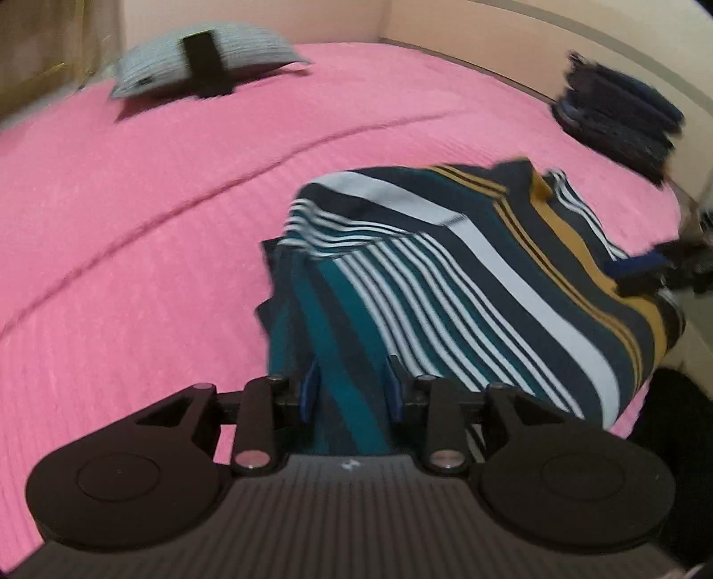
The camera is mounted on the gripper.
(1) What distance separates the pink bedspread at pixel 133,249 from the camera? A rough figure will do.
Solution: 9 in
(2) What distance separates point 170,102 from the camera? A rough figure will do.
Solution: 20 in
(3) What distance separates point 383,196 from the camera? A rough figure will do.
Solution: 10 in
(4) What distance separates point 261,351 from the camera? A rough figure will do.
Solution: 8 in
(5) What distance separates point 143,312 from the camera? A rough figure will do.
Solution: 8 in
